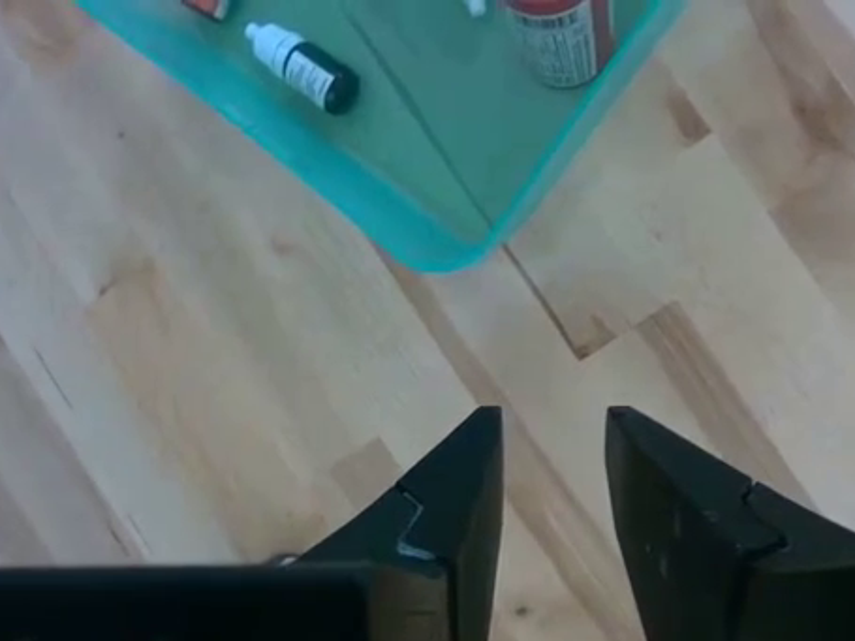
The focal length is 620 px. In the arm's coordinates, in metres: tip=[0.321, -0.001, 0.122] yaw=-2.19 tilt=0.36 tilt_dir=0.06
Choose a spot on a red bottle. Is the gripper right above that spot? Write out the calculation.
Red bottle: at (559, 27)
Going straight down, the gripper lands at: (615, 358)
Gap right in the picture: about -0.014 m
Gap up in the picture: about 0.101 m
Picture right, in the arm's axes = (cos(yaw), sin(yaw)) = (cos(-2.19), sin(-2.19)) = (-0.580, -0.814)
Picture up, in the arm's axes = (-sin(yaw), cos(yaw)) = (0.814, -0.580)
Move = gap right * picture right + gap up * picture up = -0.014 * (-0.580, -0.814) + 0.101 * (0.814, -0.580) = (0.090, -0.047) m
New position = tip + move = (0.321, -0.001) + (0.090, -0.047) = (0.411, -0.048) m
Length of the move = sqrt(0.090^2 + (-0.047)^2) = 0.102 m
Lined up (within 0.02 m)? 0.102 >= 0.02, so no
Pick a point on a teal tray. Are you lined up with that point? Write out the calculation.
Teal tray: at (438, 162)
Going straight down, the gripper lands at: (615, 358)
Gap right in the picture: about -0.070 m
Gap up in the picture: about 0.076 m
Picture right, in the arm's axes = (cos(yaw), sin(yaw)) = (cos(-2.19), sin(-2.19)) = (-0.580, -0.814)
Picture up, in the arm's axes = (-sin(yaw), cos(yaw)) = (0.814, -0.580)
Move = gap right * picture right + gap up * picture up = -0.070 * (-0.580, -0.814) + 0.076 * (0.814, -0.580) = (0.102, 0.013) m
New position = tip + move = (0.321, -0.001) + (0.102, 0.013) = (0.423, 0.012) m
Length of the move = sqrt(0.102^2 + 0.013^2) = 0.103 m
Lined up (within 0.02 m)? 0.103 >= 0.02, so no
